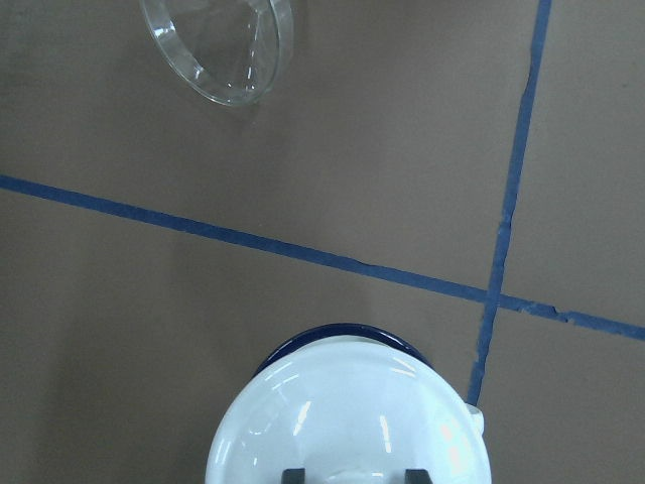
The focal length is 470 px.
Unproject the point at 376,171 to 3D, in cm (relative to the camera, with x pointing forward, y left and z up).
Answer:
(35.2, -4.1, 5.4)

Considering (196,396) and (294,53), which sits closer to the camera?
(196,396)

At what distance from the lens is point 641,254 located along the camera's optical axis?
1.145 feet

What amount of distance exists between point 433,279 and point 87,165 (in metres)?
0.271

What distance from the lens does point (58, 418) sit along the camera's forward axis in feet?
1.082

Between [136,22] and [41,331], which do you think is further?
[136,22]

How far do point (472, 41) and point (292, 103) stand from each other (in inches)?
5.84

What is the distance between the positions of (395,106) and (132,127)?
0.656 ft

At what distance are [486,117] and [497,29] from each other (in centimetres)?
7.2

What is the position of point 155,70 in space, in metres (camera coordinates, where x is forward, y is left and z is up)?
(0.358, 0.128, 0.133)

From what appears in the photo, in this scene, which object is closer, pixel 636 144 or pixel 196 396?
pixel 196 396

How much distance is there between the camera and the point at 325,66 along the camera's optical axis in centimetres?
36.1

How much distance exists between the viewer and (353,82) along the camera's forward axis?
359 mm

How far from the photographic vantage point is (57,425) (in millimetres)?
329

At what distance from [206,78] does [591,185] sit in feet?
0.997

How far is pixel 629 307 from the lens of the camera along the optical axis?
34.5 cm

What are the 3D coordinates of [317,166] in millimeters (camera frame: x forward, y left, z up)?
(352, 3, 58)

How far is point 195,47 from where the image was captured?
36.0 cm

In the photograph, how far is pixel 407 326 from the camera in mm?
341

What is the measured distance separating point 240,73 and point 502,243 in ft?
0.776

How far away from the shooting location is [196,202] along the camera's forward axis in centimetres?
34.7
